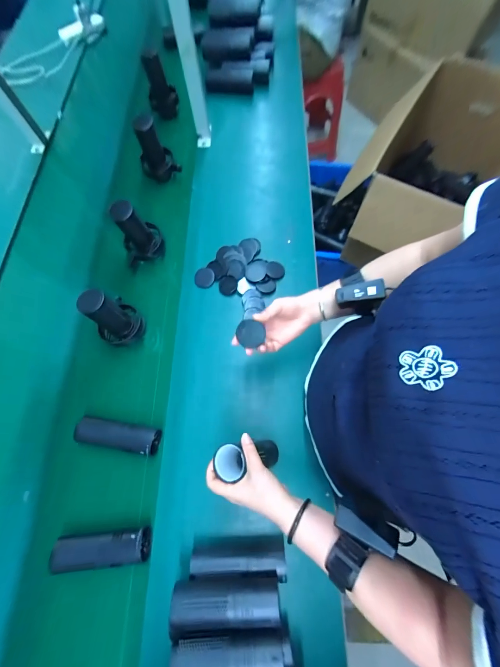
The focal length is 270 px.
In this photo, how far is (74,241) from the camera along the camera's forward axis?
1.327 metres

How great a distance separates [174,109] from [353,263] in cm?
87.3

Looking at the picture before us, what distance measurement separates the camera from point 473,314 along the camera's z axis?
0.203 metres

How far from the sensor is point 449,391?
0.653 ft

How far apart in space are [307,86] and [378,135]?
82.8 cm

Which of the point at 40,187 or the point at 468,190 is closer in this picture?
the point at 40,187

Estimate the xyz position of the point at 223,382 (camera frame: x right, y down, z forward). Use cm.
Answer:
(-6.5, 12.1, 68.0)

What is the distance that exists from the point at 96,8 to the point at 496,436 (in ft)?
5.911

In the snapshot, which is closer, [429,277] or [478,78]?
[429,277]

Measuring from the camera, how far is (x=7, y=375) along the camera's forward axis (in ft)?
4.528

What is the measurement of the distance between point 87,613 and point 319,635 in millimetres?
963

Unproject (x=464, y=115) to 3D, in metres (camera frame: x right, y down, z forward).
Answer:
(0.848, -0.863, 1.083)

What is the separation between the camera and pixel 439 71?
104.6 centimetres

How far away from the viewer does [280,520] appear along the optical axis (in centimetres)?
36.7

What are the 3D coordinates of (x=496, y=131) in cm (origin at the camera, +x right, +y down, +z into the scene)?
(101.8, -83.3, 113.2)

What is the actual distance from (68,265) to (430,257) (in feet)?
5.230

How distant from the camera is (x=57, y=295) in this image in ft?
4.873

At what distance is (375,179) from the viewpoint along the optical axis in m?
0.821

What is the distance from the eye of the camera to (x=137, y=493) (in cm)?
88.5

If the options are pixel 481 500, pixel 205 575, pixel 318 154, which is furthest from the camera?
pixel 318 154

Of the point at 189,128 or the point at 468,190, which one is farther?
the point at 468,190

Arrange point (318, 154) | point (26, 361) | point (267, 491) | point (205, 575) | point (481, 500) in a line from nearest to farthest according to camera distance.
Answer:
point (481, 500)
point (267, 491)
point (205, 575)
point (26, 361)
point (318, 154)

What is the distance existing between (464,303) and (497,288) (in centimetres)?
2.1
